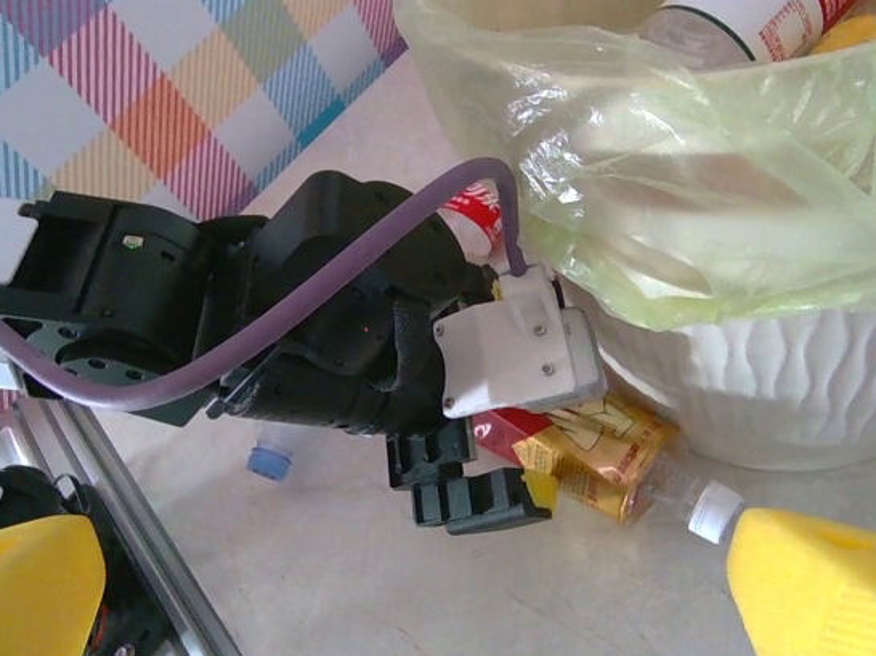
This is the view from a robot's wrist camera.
Where do I need to move, side to side and up and down, to be pointing at the bin @ (734, 210)? (Unit: cm)
9.5 cm to the right and 1.7 cm up
Depth of the bin @ (734, 210) from the viewer? (Unit: cm)
18.5 cm
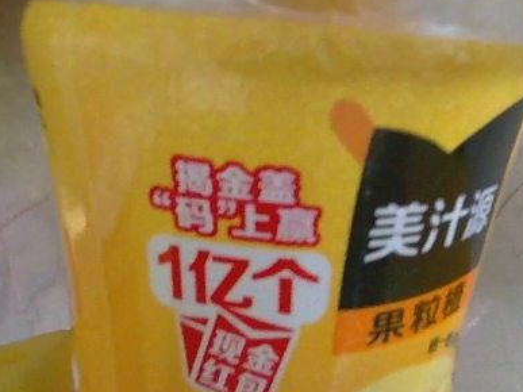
Where do I need to move, side to side and up and down, to be pointing at the orange-filled plastic bottle @ (284, 84)? (Unit: cm)
0.6 cm to the left and 5.6 cm up
Depth of the orange-filled plastic bottle @ (284, 84) from the viewer? (Unit: cm)
5.3 cm
